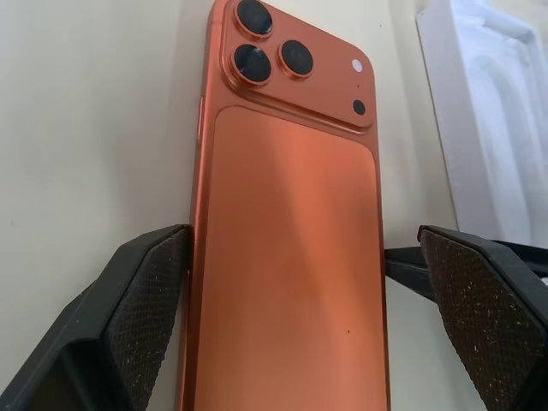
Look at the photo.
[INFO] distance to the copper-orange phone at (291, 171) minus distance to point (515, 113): -10.5 centimeters
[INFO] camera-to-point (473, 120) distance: 17.4 centimeters
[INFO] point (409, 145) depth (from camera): 17.2 centimeters
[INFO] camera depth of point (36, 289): 8.5 centimeters
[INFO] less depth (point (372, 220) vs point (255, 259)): point (255, 259)
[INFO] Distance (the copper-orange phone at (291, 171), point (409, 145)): 9.1 centimeters
